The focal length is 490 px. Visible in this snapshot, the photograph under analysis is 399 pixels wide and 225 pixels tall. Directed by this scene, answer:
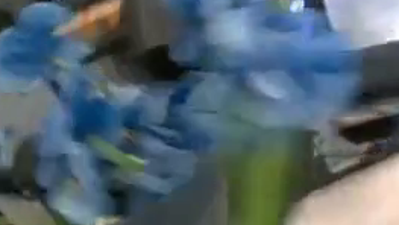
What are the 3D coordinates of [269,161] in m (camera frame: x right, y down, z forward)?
(0.028, 0.019, 0.192)

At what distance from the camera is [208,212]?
3.30 inches

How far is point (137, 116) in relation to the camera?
0.710 feet

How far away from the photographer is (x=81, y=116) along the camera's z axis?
0.22m

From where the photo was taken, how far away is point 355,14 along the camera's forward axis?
2.74 m

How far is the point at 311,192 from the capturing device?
649 mm

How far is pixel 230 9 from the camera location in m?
0.19

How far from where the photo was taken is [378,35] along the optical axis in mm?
2481

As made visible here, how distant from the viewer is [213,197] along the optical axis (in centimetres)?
8.8

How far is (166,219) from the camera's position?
0.08 meters
